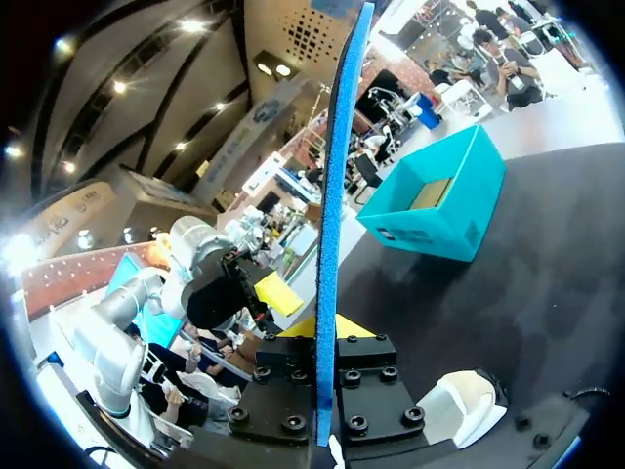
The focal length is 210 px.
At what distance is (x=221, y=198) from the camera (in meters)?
6.051

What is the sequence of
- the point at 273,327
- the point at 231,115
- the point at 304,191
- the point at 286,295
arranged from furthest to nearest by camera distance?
the point at 231,115
the point at 304,191
the point at 273,327
the point at 286,295

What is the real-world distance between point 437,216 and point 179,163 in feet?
23.195

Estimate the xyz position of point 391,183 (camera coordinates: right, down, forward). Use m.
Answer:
(0.221, -0.196, 0.663)

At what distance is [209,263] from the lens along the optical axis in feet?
0.824

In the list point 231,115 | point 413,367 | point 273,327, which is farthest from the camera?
point 231,115

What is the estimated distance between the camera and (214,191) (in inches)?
234.39

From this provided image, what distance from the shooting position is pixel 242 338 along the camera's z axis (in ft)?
5.504

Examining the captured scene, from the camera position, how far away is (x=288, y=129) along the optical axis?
5.888 metres

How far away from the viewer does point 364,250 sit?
781 mm

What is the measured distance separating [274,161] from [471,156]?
21.335 ft

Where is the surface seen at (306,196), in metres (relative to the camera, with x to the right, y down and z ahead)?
(-0.276, -0.583, 2.715)

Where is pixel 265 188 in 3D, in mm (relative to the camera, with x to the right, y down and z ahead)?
(-1926, -1634, 6098)

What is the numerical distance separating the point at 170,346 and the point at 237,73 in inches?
252.84

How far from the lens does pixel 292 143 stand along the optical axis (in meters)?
6.039

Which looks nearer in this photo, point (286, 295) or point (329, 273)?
point (329, 273)

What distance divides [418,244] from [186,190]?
7.638 m

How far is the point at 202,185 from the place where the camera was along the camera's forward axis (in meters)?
5.840

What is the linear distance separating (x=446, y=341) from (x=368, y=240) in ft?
1.865

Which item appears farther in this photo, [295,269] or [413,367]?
[295,269]

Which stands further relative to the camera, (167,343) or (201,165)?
(201,165)

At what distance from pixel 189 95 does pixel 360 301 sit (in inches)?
235.56

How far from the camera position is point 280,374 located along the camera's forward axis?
6.4 centimetres
